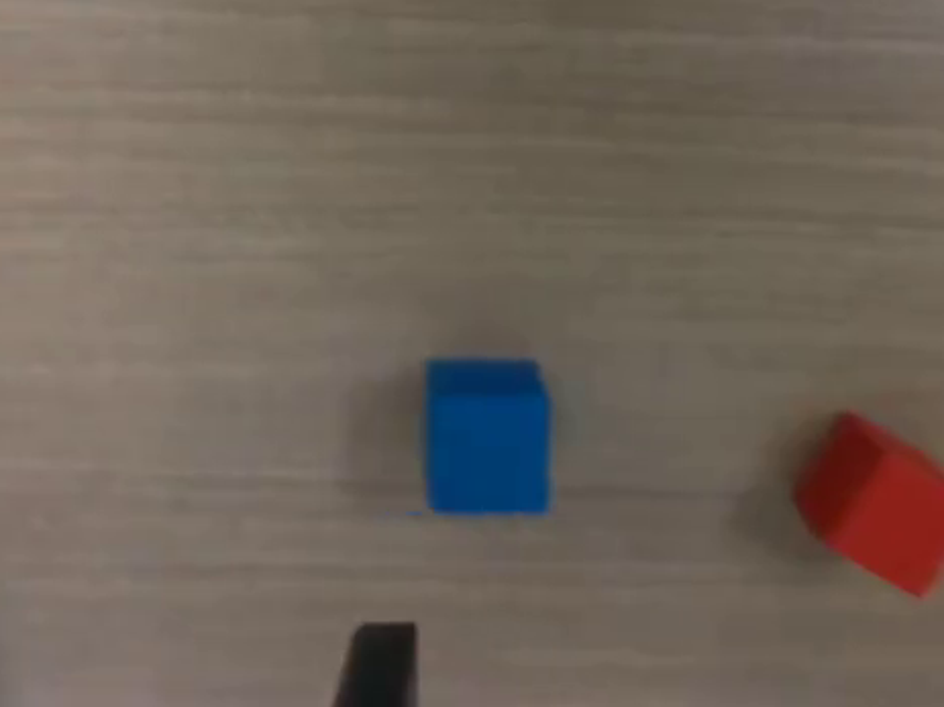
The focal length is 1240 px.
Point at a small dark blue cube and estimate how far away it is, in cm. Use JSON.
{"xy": [486, 406], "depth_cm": 25.7}
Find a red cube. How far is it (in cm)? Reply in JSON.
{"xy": [875, 498], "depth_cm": 26.7}
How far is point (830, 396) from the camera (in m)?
0.289
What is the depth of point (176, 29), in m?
0.261
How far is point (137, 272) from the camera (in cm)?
27.1
